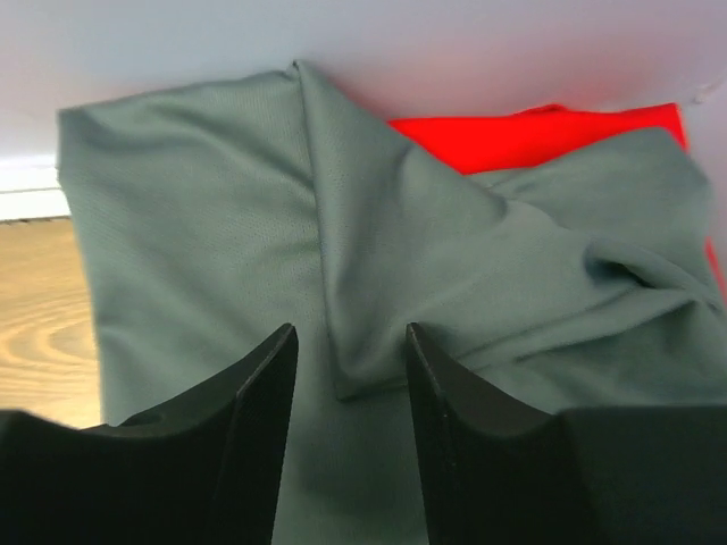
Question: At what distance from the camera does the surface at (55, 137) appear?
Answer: 21.2 cm

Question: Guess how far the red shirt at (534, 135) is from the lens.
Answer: 19.5 cm

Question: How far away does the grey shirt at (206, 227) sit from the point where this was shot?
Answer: 16.9 cm

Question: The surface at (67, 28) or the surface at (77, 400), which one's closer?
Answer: the surface at (67, 28)

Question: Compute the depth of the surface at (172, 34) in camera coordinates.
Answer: 15.6 cm

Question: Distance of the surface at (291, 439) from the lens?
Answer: 15.1 cm

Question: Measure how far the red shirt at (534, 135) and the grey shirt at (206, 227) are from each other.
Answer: 14.4 cm

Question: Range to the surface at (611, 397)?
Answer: 14.7 cm

